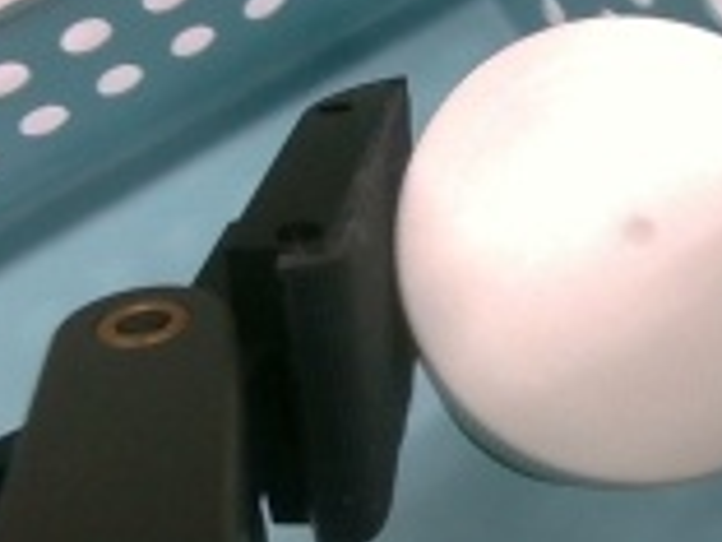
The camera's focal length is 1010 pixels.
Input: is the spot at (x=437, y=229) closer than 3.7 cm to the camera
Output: no
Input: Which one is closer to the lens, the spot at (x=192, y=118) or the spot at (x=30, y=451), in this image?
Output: spot at (x=30, y=451)
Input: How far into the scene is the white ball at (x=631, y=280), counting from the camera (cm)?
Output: 8.3
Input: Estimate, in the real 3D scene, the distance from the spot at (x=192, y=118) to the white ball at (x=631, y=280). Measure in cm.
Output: 13.9
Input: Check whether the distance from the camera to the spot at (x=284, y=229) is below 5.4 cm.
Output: no
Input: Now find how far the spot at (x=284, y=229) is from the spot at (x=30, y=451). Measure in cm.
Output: 2.7
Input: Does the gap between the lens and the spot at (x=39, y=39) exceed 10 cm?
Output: yes
